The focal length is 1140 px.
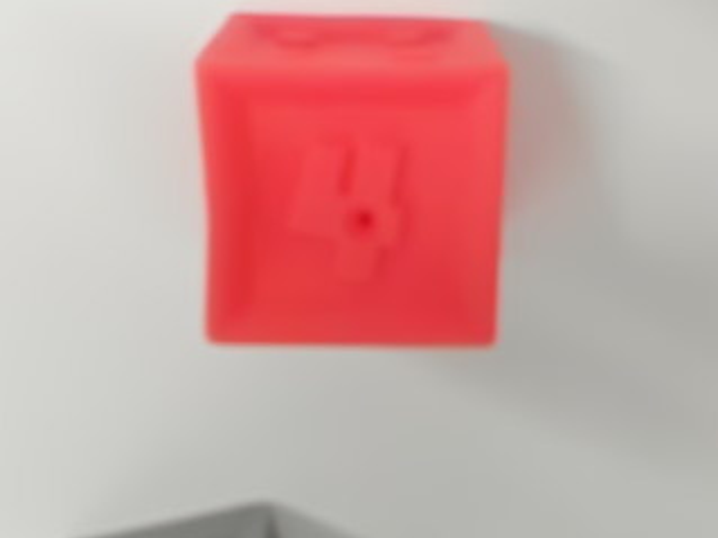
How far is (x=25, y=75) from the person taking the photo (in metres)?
0.24

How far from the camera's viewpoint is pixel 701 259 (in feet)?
0.85

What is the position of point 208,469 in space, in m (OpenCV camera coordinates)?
(-0.036, 0.048, 0.279)

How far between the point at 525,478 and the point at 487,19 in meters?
0.11

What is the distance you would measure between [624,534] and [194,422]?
10.8 cm

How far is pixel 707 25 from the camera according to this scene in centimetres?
23.9

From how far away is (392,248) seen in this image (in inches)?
8.04

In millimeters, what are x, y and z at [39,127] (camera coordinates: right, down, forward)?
(-70, -31, 249)

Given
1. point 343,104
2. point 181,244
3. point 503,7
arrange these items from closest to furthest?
point 343,104 → point 503,7 → point 181,244

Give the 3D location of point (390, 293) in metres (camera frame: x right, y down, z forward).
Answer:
(0.006, 0.004, 0.206)

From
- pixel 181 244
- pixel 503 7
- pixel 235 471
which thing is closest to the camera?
pixel 503 7

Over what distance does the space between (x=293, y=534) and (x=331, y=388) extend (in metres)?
0.04

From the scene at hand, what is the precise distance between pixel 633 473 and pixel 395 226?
111 mm

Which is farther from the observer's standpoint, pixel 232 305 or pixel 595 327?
pixel 595 327

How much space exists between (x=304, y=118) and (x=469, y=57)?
3.2 centimetres

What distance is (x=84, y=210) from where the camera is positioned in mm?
256

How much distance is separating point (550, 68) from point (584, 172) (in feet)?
0.08

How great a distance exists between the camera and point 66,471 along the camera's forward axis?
27.9 cm

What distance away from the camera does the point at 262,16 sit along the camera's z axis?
23.6 cm

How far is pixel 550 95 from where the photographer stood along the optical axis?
0.24 meters

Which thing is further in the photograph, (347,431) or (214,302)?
(347,431)

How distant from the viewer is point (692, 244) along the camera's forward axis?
257 millimetres

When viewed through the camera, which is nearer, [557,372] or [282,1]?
[282,1]
